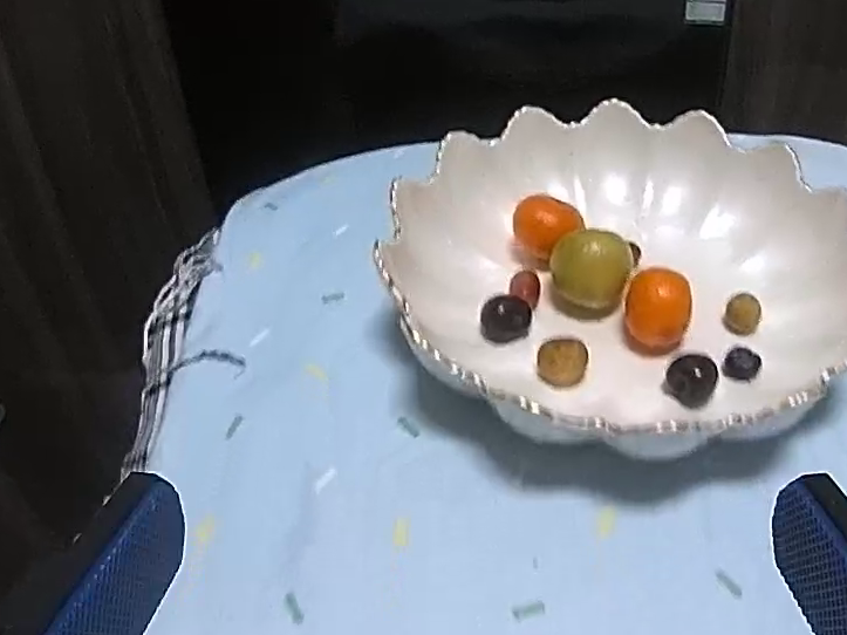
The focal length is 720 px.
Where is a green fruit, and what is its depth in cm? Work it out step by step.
Position in the image: (589, 270)
Edges: (584, 315), (597, 229)
Size in pixels = sqrt((597 - 584)^2 + (315 - 229)^2) = 87 px
True size ≈ 4.8 cm
Depth = focal length * true size / size in pixels = 720 * 4.8 / 87 = 39.7 cm
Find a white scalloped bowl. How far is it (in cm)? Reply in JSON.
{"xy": [777, 227], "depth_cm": 42.6}
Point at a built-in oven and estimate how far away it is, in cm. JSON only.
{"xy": [449, 27], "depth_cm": 67.7}
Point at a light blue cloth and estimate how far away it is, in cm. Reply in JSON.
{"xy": [486, 603], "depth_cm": 28.3}
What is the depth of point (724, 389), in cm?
35.9
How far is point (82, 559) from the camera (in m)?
0.081
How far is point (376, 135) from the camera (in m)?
0.755
